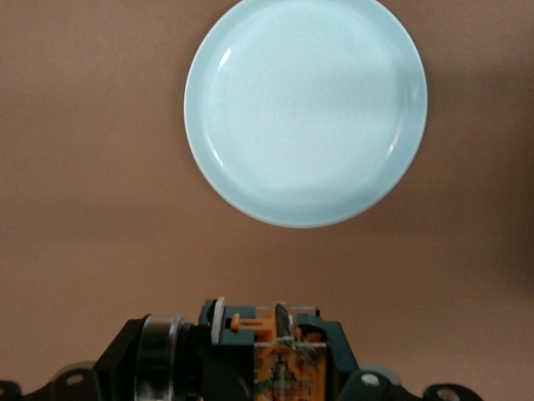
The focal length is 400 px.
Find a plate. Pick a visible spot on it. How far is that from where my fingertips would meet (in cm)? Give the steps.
Where the fingertips would meet: pixel (233, 350), depth ≈ 16.4 cm
Plate: pixel (306, 94), depth ≈ 31.3 cm
Forward = object depth - fingertip depth = 31.3 - 16.4 = 14.9 cm
Right of the fingertips ≈ 4.8 cm
Down from the fingertips ≈ -14.6 cm
Distance = √(forward² + right² + down²) = √(14.9² + 4.8² + (-14.6)²) = 21.4 cm
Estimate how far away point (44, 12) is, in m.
0.305
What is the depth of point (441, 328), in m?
0.386
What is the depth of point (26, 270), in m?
0.383
